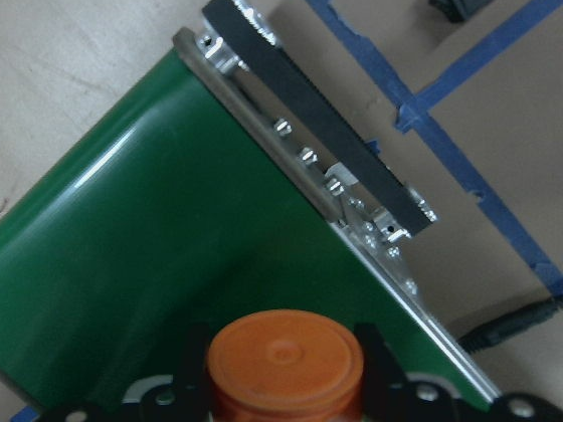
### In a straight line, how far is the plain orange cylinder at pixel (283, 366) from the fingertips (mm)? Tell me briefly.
Right now, the plain orange cylinder at pixel (283, 366) is 27 mm from the gripper tips.

